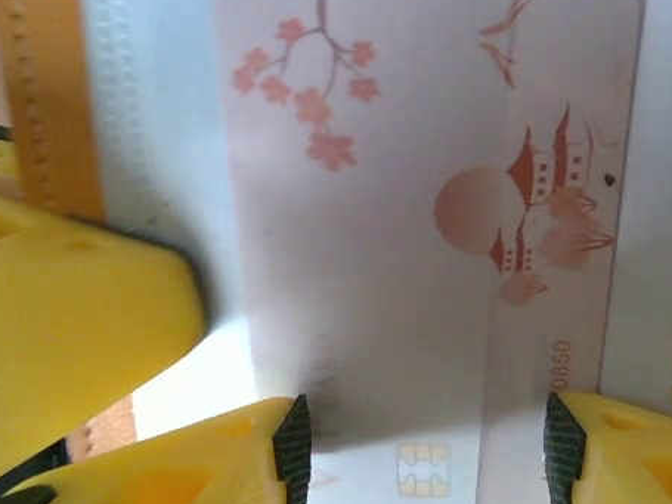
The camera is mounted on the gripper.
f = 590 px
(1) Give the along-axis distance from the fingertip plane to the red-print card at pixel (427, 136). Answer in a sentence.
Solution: Ignoring sideways offset, the red-print card at pixel (427, 136) is ahead of the fingertips along the gripper's pointing direction by 6 mm.
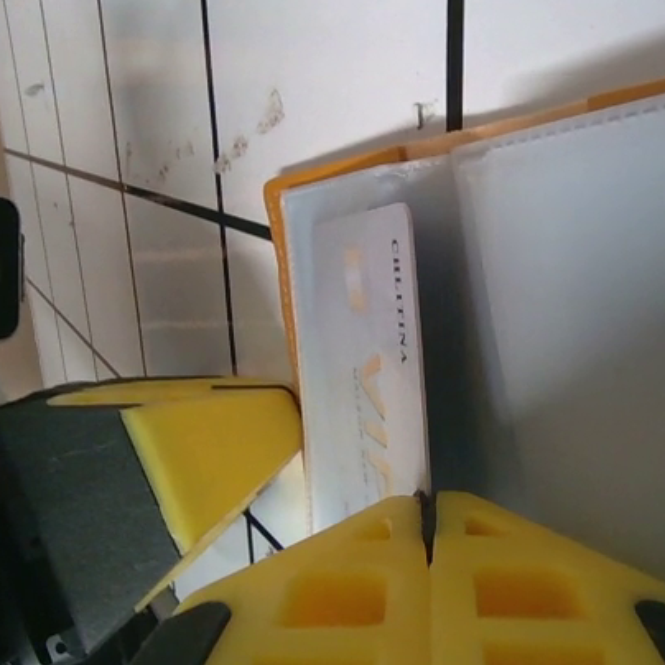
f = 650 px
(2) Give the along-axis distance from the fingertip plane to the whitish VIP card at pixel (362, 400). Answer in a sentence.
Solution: Ignoring sideways offset, the whitish VIP card at pixel (362, 400) is ahead of the fingertips along the gripper's pointing direction by 30 mm.
